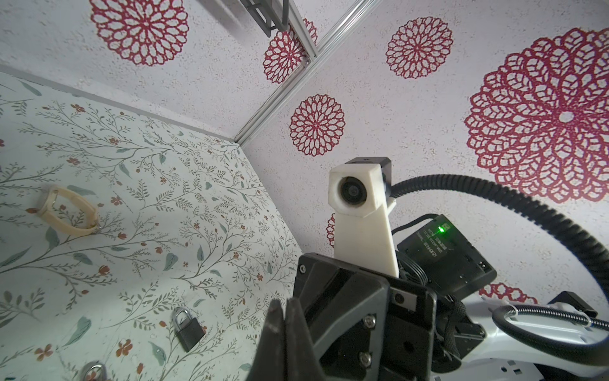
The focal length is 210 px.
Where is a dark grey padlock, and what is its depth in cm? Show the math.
Location: (189, 331)
Endpoints: (175, 310), (196, 343)
Size in the image = sqrt((196 - 175)**2 + (343 - 310)**2) = 39 px
Real size ~ 5.4 cm
Distance = focal length * real size / size in the image = 210 * 5.4 / 39 = 29.1 cm
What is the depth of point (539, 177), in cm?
51.6
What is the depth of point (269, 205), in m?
0.74
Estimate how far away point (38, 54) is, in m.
0.38
